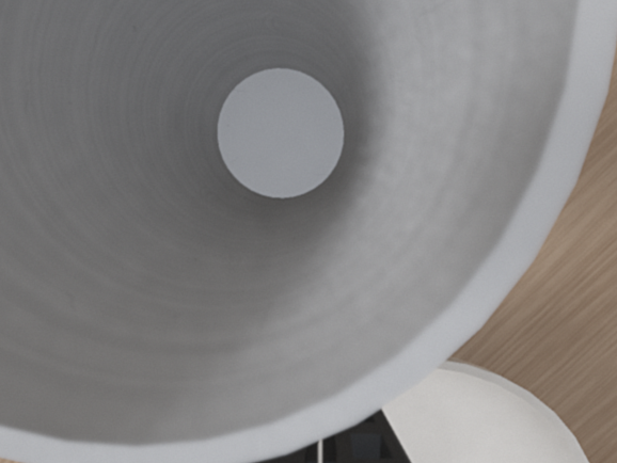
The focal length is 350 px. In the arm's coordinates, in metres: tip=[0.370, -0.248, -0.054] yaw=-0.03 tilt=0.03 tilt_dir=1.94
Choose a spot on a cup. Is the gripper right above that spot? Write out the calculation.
Cup: pixel (201, 154)
Going straight down, the gripper lands at: (322, 309)
Gap right in the picture ≈ -0.041 m
Gap up in the picture ≈ 0.062 m
Picture right, in the arm's axes = (cos(yaw), sin(yaw)) = (cos(-0.03), sin(-0.03)) = (1.000, -0.030)
Picture up, in the arm's axes = (-sin(yaw), cos(yaw)) = (0.030, 1.000)
Move = gap right × picture right + gap up × picture up = -0.041 × (1.000, -0.030) + 0.062 × (0.030, 1.000) = (-0.039, 0.063) m
Target = tip + move = (0.370, -0.248) + (-0.039, 0.063) = (0.331, -0.185) m
Distance to move = √((-0.039)² + 0.063²) = 0.074 m
Lined up (within 0.02 m)? 0.074 ≥ 0.02, so no
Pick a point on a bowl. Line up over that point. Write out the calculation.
Bowl: pixel (486, 441)
Going straight down, the gripper lands at: (322, 309)
Gap right in the picture ≈ 0.067 m
Gap up in the picture ≈ -0.052 m
Picture right, in the arm's axes = (cos(yaw), sin(yaw)) = (cos(-0.03), sin(-0.03)) = (1.000, -0.030)
Picture up, in the arm's axes = (-sin(yaw), cos(yaw)) = (0.030, 1.000)
Move = gap right × picture right + gap up × picture up = 0.067 × (1.000, -0.030) + (-0.052) × (0.030, 1.000) = (0.065, -0.054) m
Target = tip + move = (0.370, -0.248) + (0.065, -0.054) = (0.435, -0.302) m
Distance to move = √(0.065² + (-0.054)²) = 0.085 m
Lined up to begin with (within 0.02 m)? 0.085 ≥ 0.02, so no
